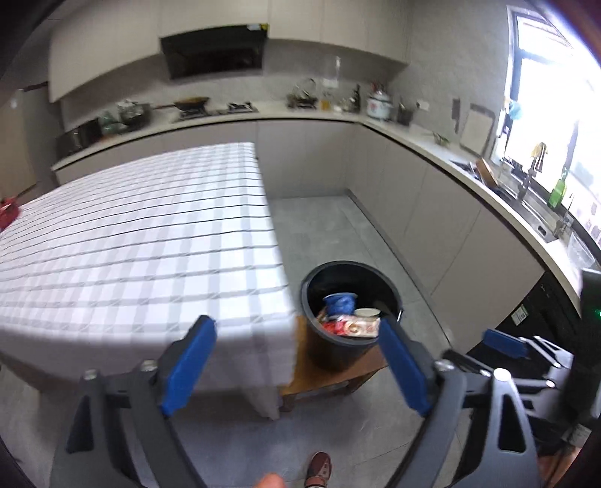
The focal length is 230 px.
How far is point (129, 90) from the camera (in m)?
1.372
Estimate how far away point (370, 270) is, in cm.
58.9
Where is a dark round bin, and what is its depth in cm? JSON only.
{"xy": [334, 353], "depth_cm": 52.7}
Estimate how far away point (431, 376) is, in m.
0.068
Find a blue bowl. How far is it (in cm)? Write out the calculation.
Location: (339, 304)
Opposite edges: (325, 304), (355, 302)
Span in the image = sqrt((355 - 325)^2 + (304 - 302)^2) = 30 px
Physical span ≈ 7.9 cm
Depth = focal length * physical span / span in the image = 230 * 7.9 / 30 = 60.6 cm
